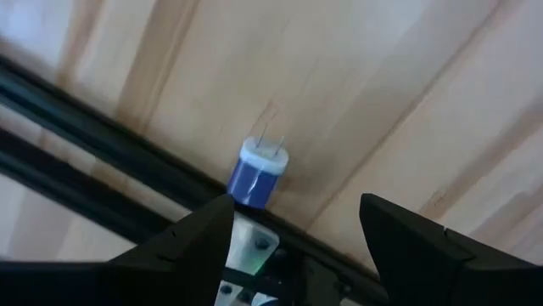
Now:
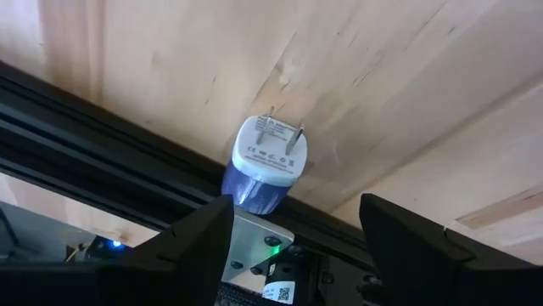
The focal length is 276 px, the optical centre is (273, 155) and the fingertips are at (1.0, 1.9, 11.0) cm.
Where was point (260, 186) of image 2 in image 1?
[258, 175]
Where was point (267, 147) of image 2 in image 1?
[263, 149]
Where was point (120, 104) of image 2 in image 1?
[159, 134]
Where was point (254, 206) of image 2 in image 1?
[252, 199]
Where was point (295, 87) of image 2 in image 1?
[281, 115]
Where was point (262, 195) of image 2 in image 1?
[259, 185]
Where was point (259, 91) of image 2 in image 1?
[258, 118]
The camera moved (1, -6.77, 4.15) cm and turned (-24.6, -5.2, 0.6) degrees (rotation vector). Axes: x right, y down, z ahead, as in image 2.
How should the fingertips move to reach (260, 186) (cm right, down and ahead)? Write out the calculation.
In image 1: (258, 175)
Lens distortion: small
Without the rotation = (258, 175) rotated by (24.6, 5.2, -0.6) degrees = (283, 52)
Shift in y = 52 - 186 = -134 px
Pixels from centre = 52 - 155 = -103 px
Depth = (focal length × move down - pixels from centre × move ahead) / shift = (276 × (-6.77) - (-103) × 4.15) / (-134) = (-1868.52 - (-427.45)) / (-134) = -1441.07 / (-134) = 10.8 cm
Right of the camera = (x - centre x) × depth / focal length = (260 - 273) × 10.8 / 276 = -0.5 cm
Down from the camera = (y - centre y) × depth / focal length = (186 - 155) × 10.8 / 276 = 1.2 cm
Offset = (right, down, depth) - fingertips = (-0.5, 1.2, 10.8) - (1.0, 1.9, 11.0) = (-1.5, -0.7, -0.2) cm
Between the fingers? yes
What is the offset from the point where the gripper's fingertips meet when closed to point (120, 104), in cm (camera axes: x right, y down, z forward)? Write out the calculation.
In image 1: (159, 134)
Lens distortion: small
Without the rotation = (159, 134) rotated by (24.6, 5.2, -0.6) degrees = (174, 7)
Shift in y = 7 - 104 = -97 px
Pixels from centre = 7 - 155 = -148 px
Depth = (focal length × move down - pixels from centre × move ahead) / shift = (276 × (-6.77) - (-148) × 4.15) / (-97) = (-1868.52 - (-614.2)) / (-97) = -1254.32 / (-97) = 12.9 cm
Right of the camera = (x - centre x) × depth / focal length = (120 - 273) × 12.9 / 276 = -7.2 cm
Down from the camera = (y - centre y) × depth / focal length = (104 - 155) × 12.9 / 276 = -2.4 cm
Offset = (right, down, depth) - fingertips = (-7.2, -2.4, 12.9) - (1.0, 1.9, 11.0) = (-8.2, -4.3, 1.9) cm
Between the fingers? no
